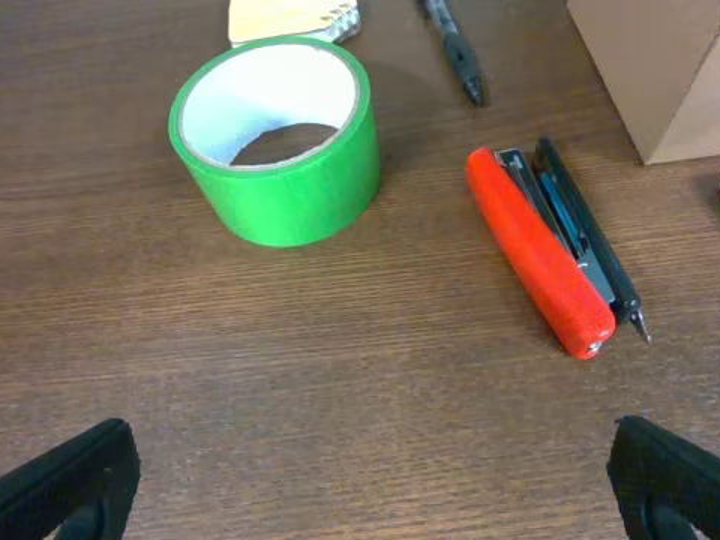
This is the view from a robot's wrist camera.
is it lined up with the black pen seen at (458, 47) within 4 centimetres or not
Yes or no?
no
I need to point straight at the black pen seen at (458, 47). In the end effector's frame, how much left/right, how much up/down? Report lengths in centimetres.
right 4.5, up 6.5
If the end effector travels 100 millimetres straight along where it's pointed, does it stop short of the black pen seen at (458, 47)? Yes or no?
yes
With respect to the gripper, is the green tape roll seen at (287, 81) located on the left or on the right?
left
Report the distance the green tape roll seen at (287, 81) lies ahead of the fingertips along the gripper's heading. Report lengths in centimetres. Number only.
19.3
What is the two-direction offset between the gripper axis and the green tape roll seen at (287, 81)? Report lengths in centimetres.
left 4.8, up 5.0
